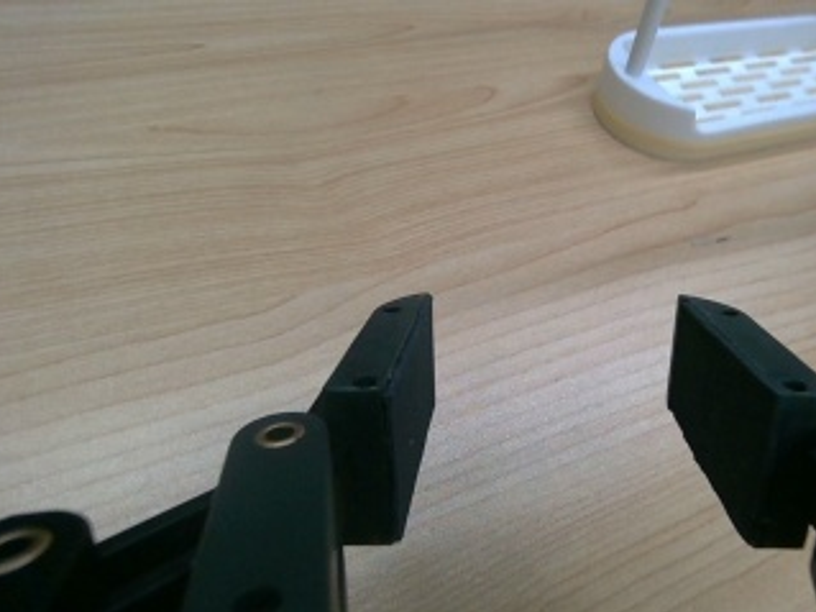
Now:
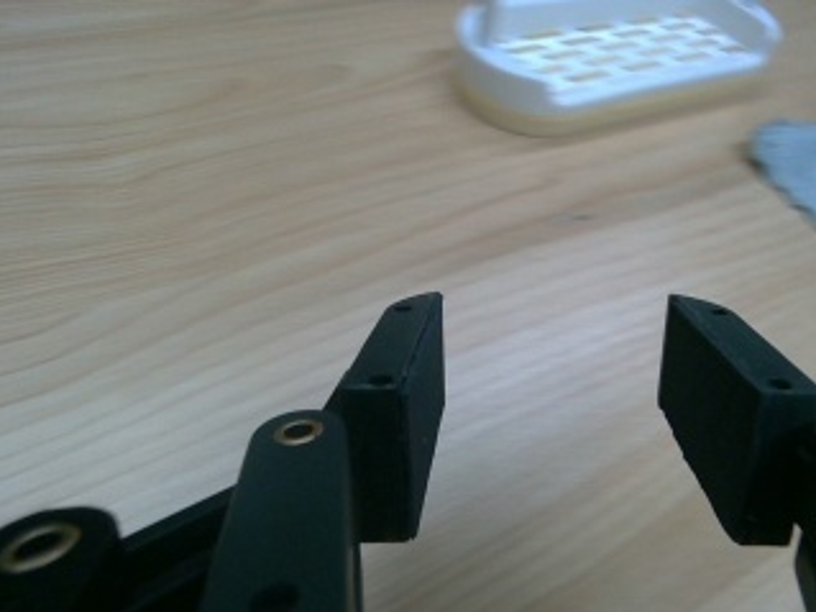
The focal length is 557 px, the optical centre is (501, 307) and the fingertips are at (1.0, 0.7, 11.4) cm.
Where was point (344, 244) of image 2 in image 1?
[506, 251]
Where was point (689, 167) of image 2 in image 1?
out of view
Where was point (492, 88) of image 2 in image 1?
[636, 113]
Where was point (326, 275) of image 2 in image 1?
[493, 278]
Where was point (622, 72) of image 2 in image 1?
[755, 103]
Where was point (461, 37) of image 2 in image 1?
[610, 64]
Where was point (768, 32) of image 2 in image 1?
out of view
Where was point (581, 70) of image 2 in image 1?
[716, 99]
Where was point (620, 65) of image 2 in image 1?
[753, 95]
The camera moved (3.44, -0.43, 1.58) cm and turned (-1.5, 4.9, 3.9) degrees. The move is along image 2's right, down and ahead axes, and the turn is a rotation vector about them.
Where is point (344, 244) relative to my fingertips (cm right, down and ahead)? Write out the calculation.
In image 1: (506, 251)
Lens distortion: small
With the camera's turn undone = (506, 251) rotated by (1.5, -4.9, -3.9) degrees = (454, 237)
Shift in x = 454 - 344 = 110 px
Pixels from centre = 454 - 501 = -47 px
Depth = (focal length * move right - pixels from centre * move ahead) / shift = (557 * 3.44 - (-47) * 1.58) / 110 = (1916.08 - (-74.26)) / 110 = 1990.34 / 110 = 18.1 cm
Right of the camera = (x - centre x) * depth / focal length = (344 - 501) * 18.1 / 557 = -5.1 cm
Down from the camera = (y - centre y) * depth / focal length = (244 - 307) * 18.1 / 557 = -2.0 cm
From the fingertips = (right, down, depth) - fingertips = (-5.1, -2.0, 18.1) - (1.0, 0.7, 11.4) = (-6.1, -2.7, 6.7) cm
If I closed now, would that point be between the fingertips? no
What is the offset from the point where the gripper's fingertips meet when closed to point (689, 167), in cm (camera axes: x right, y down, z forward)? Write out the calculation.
In image 1: out of view, so can't triangulate
Depth: about 23.3 cm
Right of the camera = (x - centre x) * depth / focal length = (689 - 501) * 23.3 / 557 = 7.9 cm
Down from the camera = (y - centre y) * depth / focal length = (167 - 307) * 23.3 / 557 = -5.9 cm
From the fingertips = (right, down, depth) - fingertips = (7.9, -5.9, 23.3) - (1.0, 0.7, 11.4) = (6.9, -6.6, 11.9) cm
If I closed now, would that point be between the fingertips? no
